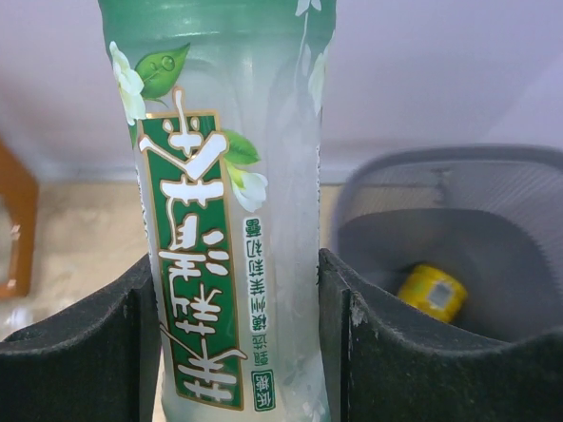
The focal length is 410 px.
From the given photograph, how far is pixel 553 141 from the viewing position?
1.599 ft

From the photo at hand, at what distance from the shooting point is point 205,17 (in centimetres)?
8.1

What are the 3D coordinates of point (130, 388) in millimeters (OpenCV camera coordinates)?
(-33, 39, 88)

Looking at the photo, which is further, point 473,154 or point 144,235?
point 144,235

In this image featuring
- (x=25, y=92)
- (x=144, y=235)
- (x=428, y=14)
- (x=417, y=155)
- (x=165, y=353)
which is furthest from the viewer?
(x=144, y=235)

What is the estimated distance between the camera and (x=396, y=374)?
0.220ft

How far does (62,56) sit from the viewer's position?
16.50 inches

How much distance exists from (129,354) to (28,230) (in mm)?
579

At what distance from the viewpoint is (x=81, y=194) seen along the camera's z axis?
0.616 meters

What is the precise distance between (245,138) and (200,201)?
1.8cm

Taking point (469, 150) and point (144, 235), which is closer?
point (469, 150)

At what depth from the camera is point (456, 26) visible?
42.9 cm

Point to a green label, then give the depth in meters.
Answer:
(194, 236), 0.098 meters

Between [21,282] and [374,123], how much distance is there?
1.731 feet

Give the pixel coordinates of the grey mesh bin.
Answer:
[501, 198]

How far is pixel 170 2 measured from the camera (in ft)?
0.264

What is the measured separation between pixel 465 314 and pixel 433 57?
1.043ft

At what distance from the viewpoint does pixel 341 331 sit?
102 millimetres

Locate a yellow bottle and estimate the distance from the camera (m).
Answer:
(432,291), 0.517 m

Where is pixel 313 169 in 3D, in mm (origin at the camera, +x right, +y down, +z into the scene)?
(8, -11, 109)
